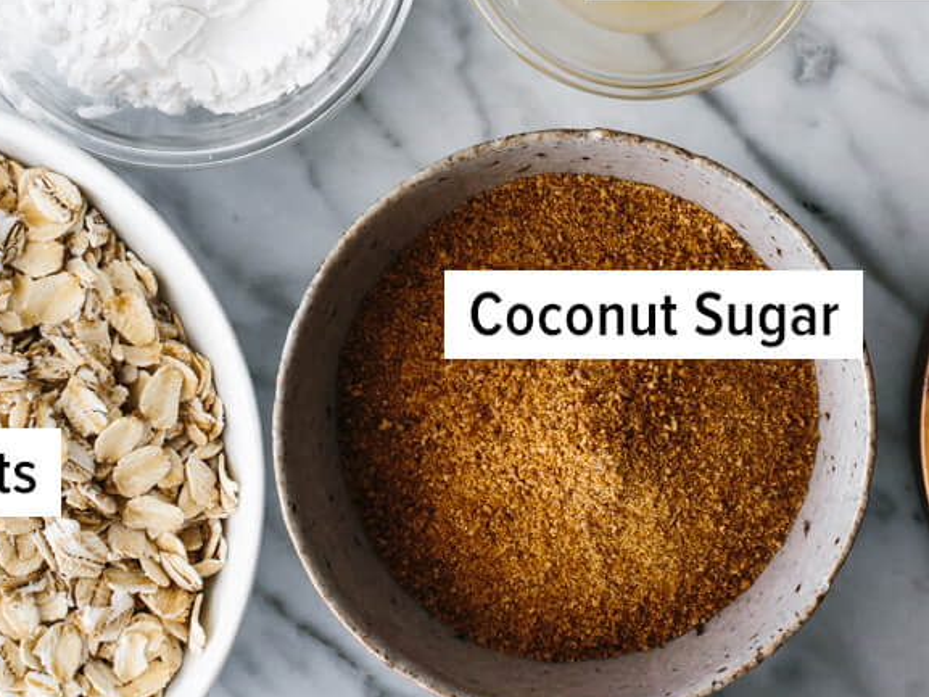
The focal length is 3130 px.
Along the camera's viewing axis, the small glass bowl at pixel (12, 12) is 0.50 m out.
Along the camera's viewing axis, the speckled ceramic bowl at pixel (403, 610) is 0.49 m out.
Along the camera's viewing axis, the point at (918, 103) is 0.51 m out.
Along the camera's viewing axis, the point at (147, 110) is 0.51 m out.
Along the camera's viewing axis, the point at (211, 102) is 0.50 m out.
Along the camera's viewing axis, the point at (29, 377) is 0.49 m out.
